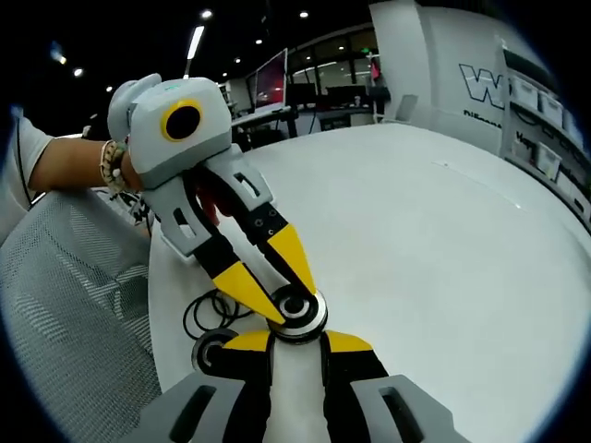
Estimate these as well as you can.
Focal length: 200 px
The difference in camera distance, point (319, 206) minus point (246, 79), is -308.9 centimeters.
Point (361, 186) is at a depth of 27.2 centimeters.
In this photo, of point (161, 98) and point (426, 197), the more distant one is point (426, 197).
